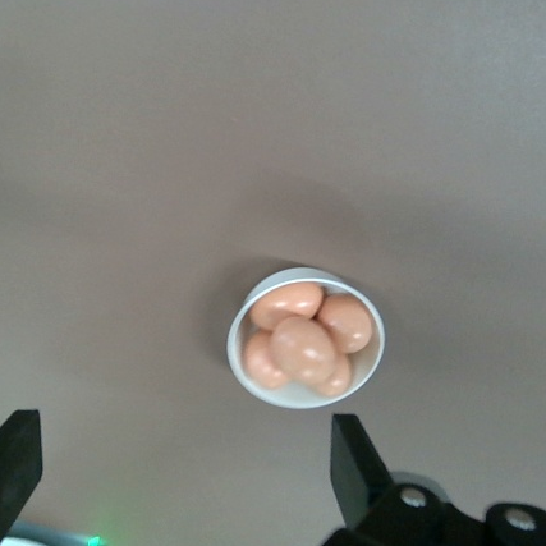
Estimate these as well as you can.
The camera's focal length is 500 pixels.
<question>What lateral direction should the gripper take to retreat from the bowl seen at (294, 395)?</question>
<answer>left</answer>
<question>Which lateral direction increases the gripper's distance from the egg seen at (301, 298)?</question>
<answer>left</answer>
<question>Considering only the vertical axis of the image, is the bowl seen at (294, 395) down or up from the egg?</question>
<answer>down</answer>
